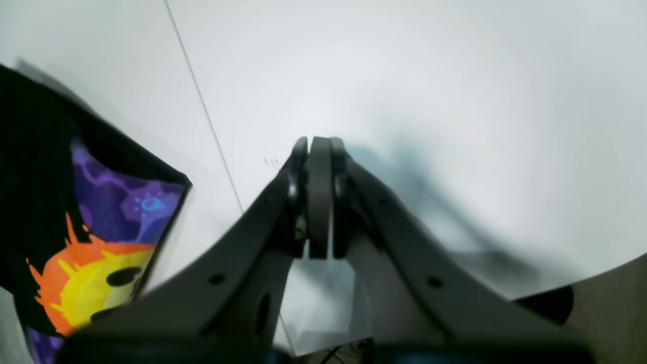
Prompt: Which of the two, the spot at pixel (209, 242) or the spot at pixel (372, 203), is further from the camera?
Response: The spot at pixel (209, 242).

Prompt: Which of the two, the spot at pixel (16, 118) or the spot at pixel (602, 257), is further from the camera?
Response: The spot at pixel (16, 118).

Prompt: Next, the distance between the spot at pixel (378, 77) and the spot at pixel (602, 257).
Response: About 0.15m.

